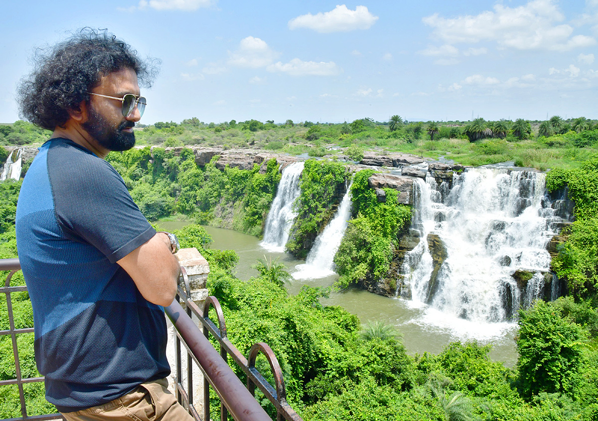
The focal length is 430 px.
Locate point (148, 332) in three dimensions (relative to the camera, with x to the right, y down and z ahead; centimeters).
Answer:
(-53, 43, 150)

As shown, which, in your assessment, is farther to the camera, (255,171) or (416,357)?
(255,171)

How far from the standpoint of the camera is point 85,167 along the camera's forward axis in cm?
131

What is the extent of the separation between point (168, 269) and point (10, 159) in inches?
1636

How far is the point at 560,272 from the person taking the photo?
13.7 m

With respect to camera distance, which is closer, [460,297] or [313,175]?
[460,297]

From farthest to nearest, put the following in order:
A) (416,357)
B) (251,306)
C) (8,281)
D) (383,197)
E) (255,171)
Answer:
1. (255,171)
2. (383,197)
3. (416,357)
4. (251,306)
5. (8,281)

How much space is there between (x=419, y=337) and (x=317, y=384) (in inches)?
228

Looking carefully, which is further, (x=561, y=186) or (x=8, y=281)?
(x=561, y=186)

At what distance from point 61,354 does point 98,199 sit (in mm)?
510

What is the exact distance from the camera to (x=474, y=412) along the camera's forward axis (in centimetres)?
788

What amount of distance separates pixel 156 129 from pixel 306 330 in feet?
191

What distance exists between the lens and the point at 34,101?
1586 millimetres

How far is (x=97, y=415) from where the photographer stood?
4.58ft

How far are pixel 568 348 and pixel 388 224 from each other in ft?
28.8

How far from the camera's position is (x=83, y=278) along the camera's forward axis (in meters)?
1.34

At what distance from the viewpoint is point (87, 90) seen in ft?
5.05

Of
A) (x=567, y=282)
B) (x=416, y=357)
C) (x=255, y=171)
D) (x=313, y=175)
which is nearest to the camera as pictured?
(x=416, y=357)

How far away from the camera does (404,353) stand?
10188 mm

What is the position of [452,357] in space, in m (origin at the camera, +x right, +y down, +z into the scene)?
(3.71, 3.55, 10.28)

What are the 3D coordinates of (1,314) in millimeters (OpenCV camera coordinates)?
(-6232, 2168, 8938)

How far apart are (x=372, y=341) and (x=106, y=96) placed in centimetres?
939

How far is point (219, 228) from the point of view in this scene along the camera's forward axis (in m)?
28.5
